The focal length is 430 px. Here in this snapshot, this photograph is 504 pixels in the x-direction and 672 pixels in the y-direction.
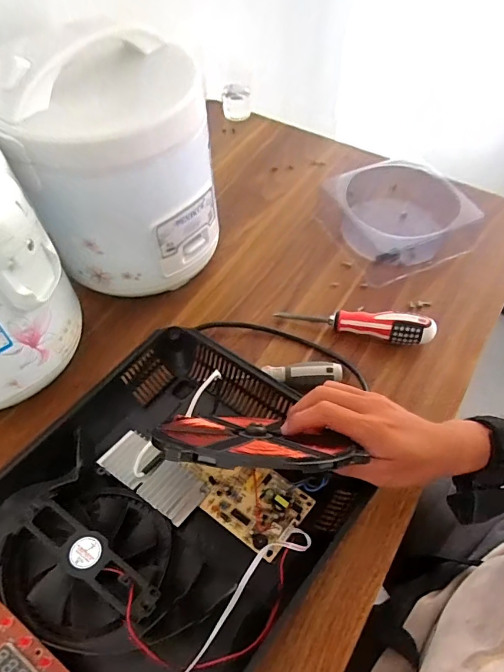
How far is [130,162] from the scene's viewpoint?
436 mm

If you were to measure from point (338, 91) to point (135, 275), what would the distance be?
1.08 meters

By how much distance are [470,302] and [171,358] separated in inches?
15.32

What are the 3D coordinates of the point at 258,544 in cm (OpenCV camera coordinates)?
(0.6, 18.8, 34.7)

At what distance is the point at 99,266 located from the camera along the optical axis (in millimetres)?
515

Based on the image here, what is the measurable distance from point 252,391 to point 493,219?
0.47 meters

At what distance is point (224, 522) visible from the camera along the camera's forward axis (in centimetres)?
36.4

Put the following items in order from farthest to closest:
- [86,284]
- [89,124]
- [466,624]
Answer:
[86,284] > [89,124] > [466,624]

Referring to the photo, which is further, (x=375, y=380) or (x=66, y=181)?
(x=375, y=380)

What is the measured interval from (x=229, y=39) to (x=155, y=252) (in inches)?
28.76

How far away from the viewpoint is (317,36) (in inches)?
42.39

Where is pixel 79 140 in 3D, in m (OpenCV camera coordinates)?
(-0.144, -0.153, 0.422)

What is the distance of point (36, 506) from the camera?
35.5cm

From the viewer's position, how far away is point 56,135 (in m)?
0.42

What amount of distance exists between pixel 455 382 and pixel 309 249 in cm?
26.9

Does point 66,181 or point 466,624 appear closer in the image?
point 466,624

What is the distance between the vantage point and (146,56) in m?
0.50

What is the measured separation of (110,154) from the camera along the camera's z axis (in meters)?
0.43

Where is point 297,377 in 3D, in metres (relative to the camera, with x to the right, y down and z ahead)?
(0.050, 0.054, 0.465)

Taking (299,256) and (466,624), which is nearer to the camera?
(466,624)

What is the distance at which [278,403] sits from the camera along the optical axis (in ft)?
1.41

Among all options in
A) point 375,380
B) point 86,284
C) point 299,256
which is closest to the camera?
point 375,380

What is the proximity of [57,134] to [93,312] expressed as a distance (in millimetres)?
194
